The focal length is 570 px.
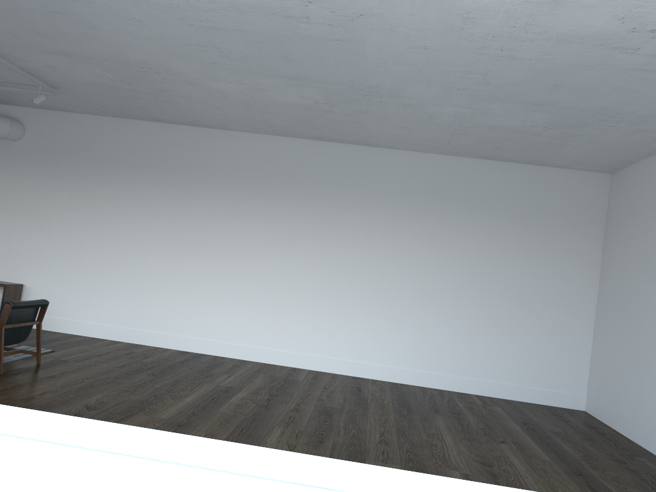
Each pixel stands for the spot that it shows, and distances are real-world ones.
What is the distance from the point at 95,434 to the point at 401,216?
19.9ft

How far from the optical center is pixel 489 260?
7.81m

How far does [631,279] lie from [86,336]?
7.28m

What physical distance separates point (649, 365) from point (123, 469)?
5.59 meters

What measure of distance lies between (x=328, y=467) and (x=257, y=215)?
6041mm

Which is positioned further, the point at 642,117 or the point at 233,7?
the point at 642,117

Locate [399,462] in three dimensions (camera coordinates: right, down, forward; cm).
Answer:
(55, 167, 437)

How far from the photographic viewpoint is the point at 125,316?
819 centimetres

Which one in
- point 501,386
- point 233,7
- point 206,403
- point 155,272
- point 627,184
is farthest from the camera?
point 155,272

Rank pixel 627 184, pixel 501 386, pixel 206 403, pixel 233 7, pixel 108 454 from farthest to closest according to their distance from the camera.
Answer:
pixel 501 386, pixel 627 184, pixel 206 403, pixel 233 7, pixel 108 454

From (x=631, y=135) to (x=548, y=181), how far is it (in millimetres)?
1880

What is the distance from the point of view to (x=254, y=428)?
4770 millimetres

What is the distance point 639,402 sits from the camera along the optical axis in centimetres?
615

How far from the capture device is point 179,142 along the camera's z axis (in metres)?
8.27

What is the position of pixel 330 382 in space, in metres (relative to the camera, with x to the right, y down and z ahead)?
(0.04, 1.73, 7.24)

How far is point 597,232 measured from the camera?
772 cm

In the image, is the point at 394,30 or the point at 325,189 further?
the point at 325,189

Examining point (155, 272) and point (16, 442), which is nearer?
point (16, 442)

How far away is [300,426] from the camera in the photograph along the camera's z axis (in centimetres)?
500

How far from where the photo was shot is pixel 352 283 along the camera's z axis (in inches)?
313

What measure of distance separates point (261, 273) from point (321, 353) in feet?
4.60

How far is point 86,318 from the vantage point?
27.0 feet

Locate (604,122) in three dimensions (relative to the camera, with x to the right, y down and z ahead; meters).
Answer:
(2.75, -1.23, 5.65)
